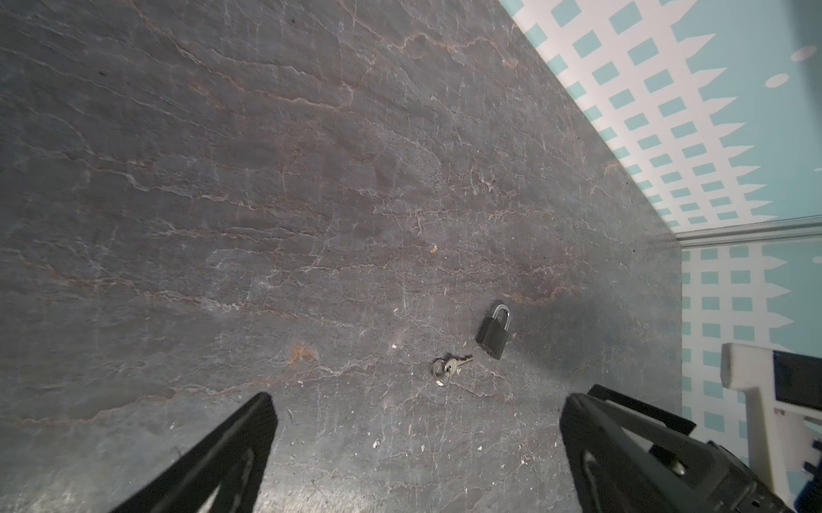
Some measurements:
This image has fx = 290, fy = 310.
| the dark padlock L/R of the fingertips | right |
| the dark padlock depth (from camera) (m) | 0.297 |
